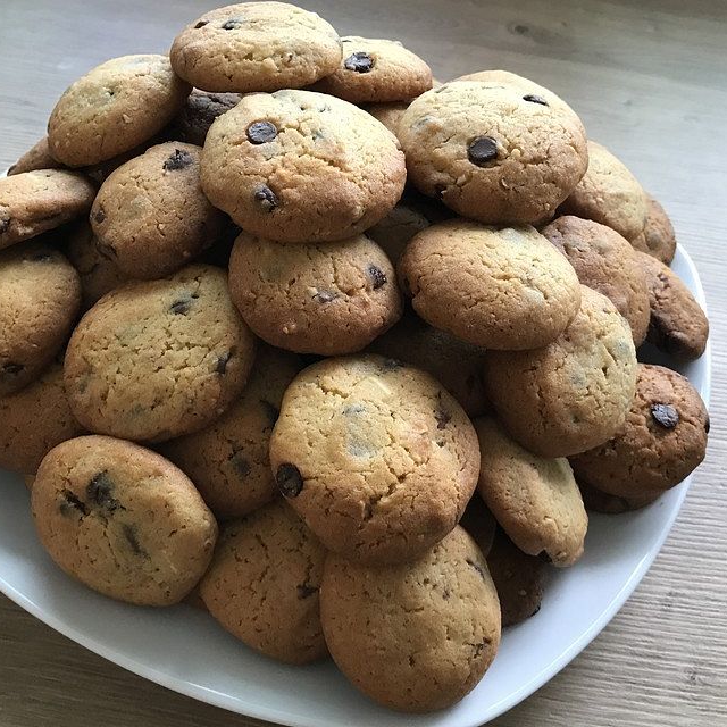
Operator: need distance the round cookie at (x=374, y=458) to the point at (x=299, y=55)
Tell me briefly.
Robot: 12.5 cm or so.
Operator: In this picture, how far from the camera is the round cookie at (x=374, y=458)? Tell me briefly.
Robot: Estimated at 33.9 cm.
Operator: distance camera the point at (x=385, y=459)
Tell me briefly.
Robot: Somewhere near 33.9 cm.
